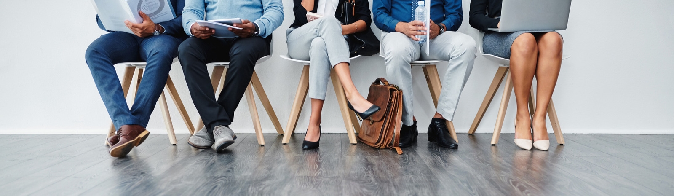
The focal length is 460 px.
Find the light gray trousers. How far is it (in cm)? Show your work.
Location: (438, 51)
Edge pixels: (384, 62), (472, 70)
Size in the image = √((472 − 384)² + (70 − 62)²) = 88 px
Actual size ≈ 48.9 cm
Distance = focal length × actual size / size in the image = 460 × 48.9 / 88 = 255.6 cm
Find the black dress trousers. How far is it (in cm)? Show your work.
Location: (234, 76)
Edge pixels: (201, 119), (236, 38)
Size in the image = √((236 − 201)² + (119 − 38)²) = 88 px
Actual size ≈ 46.7 cm
Distance = focal length × actual size / size in the image = 460 × 46.7 / 88 = 244.1 cm
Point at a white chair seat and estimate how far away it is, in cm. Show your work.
Location: (306, 61)
Edge pixels: (279, 56), (360, 56)
Size in the image = 360 − 279 = 81 px
Actual size ≈ 47.4 cm
Distance = focal length × actual size / size in the image = 460 × 47.4 / 81 = 269.2 cm
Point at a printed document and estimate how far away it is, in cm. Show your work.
Location: (222, 27)
Edge pixels: (197, 23), (241, 28)
Size in the image = √((241 − 197)² + (28 − 23)²) = 44 px
Actual size ≈ 23.3 cm
Distance = focal length × actual size / size in the image = 460 × 23.3 / 44 = 243.6 cm
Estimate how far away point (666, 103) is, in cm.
326.8
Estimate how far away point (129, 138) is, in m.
2.192
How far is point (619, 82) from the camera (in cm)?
326.8
